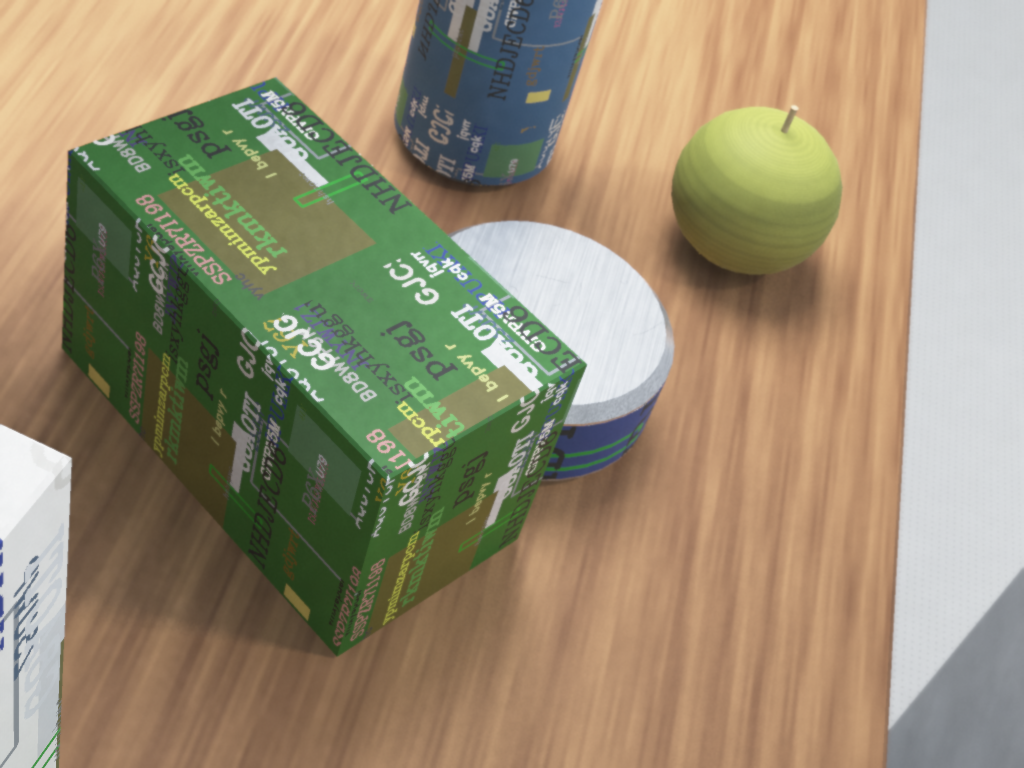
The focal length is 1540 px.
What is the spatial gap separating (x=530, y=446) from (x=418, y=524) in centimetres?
3.9

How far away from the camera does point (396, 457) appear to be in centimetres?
36.0

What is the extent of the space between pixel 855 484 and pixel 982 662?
91.2cm

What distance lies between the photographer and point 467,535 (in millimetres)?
419

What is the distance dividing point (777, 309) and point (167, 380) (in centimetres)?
23.0

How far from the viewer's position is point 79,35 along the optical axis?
558mm

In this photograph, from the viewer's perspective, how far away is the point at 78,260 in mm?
426

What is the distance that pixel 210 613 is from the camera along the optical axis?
412 millimetres

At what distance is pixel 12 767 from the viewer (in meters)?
0.242

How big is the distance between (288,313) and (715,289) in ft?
0.687

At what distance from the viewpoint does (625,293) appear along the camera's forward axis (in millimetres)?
482

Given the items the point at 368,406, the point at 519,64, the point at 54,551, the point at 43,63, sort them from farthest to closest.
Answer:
the point at 43,63 → the point at 519,64 → the point at 368,406 → the point at 54,551

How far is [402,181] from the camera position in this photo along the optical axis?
546 mm

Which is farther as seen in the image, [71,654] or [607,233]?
[607,233]

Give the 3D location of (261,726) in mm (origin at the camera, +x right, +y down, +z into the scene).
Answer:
(-64, 87, 393)

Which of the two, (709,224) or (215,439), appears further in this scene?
(709,224)

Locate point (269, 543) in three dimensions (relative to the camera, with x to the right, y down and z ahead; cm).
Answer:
(-6.5, 4.3, 41.2)

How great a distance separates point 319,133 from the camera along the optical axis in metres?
0.430

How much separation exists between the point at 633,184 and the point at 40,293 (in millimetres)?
221

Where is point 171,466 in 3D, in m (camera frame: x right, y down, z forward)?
(-0.097, 0.023, 0.437)

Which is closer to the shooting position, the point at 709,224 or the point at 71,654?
the point at 71,654

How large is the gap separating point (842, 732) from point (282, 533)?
167 mm

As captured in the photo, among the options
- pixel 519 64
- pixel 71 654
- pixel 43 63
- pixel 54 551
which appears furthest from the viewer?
pixel 43 63
